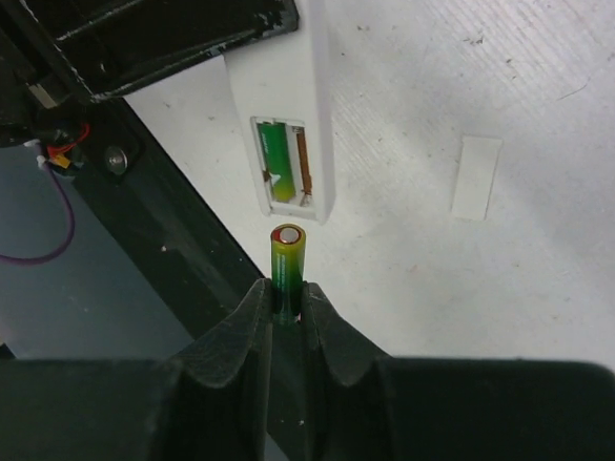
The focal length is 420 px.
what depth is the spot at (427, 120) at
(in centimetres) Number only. 31.1
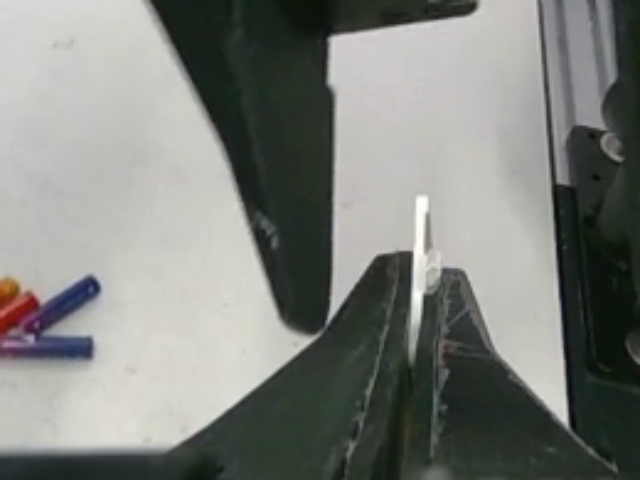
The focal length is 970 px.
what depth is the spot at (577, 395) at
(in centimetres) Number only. 51.2
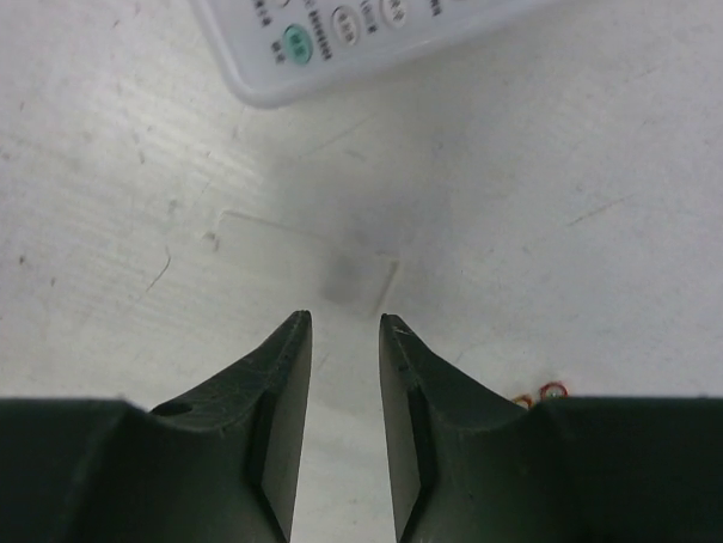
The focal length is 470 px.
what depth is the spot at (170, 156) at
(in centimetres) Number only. 13.8
